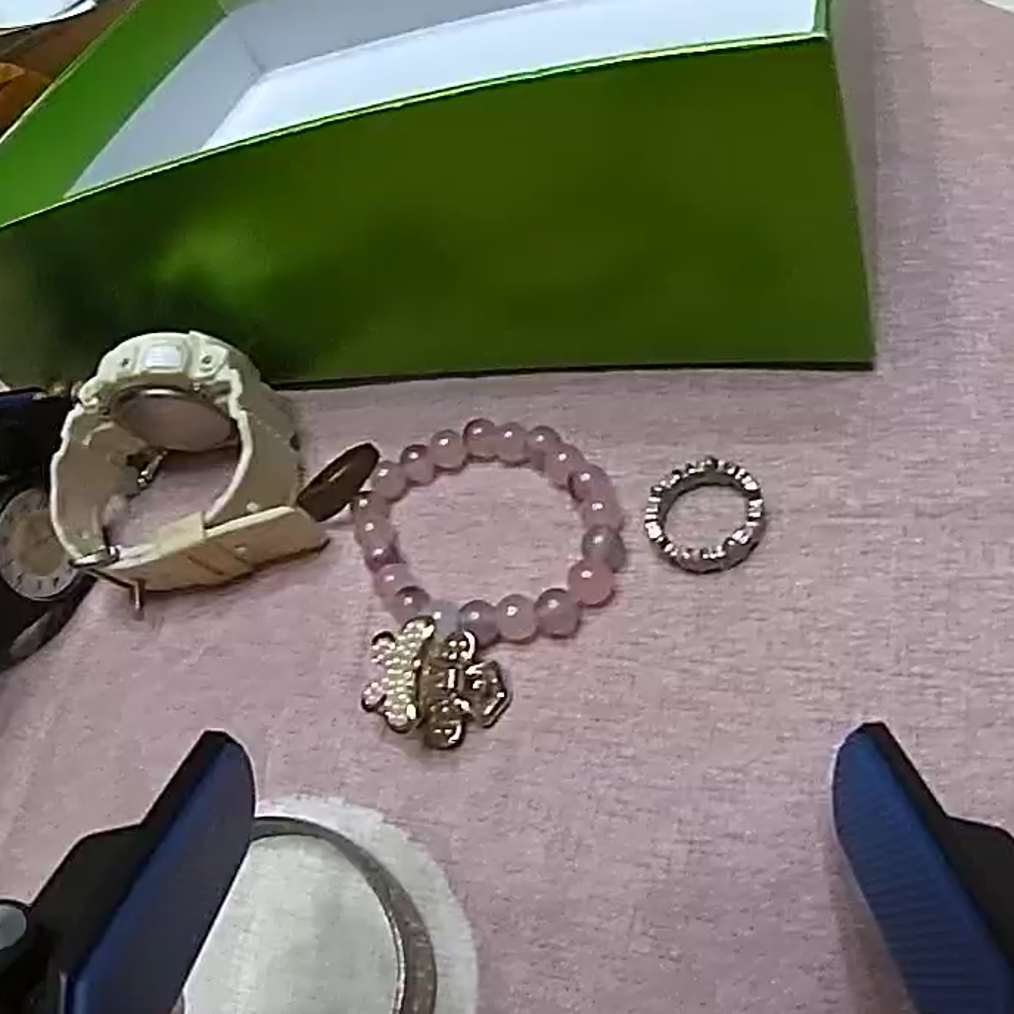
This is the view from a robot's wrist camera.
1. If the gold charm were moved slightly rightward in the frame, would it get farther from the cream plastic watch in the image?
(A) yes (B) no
(A) yes
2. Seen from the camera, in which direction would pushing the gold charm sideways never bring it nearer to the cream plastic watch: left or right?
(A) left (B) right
(B) right
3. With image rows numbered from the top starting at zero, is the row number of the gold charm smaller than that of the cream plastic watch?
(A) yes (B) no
(B) no
